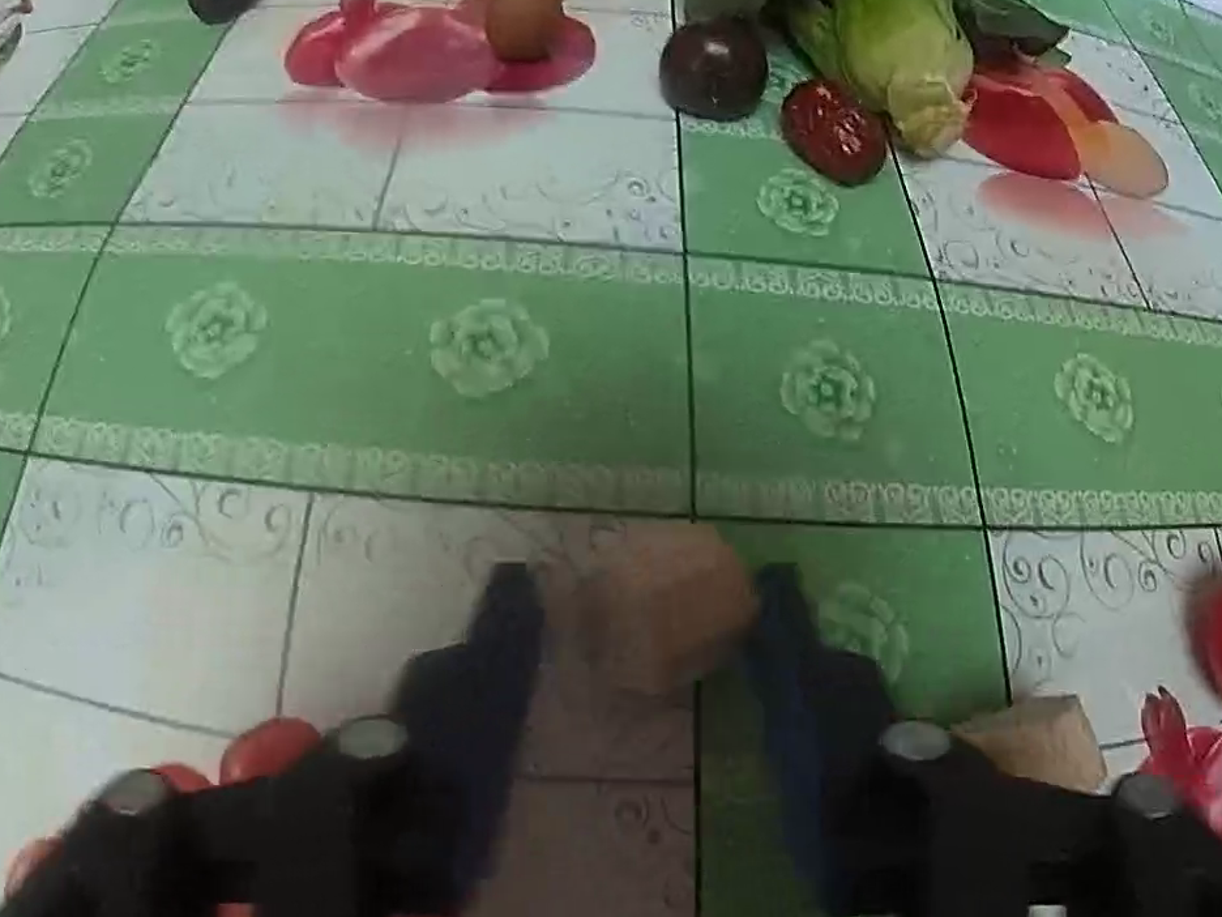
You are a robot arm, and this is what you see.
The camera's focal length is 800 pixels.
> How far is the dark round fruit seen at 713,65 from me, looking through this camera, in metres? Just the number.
0.18
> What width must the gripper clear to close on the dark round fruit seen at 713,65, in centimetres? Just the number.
3
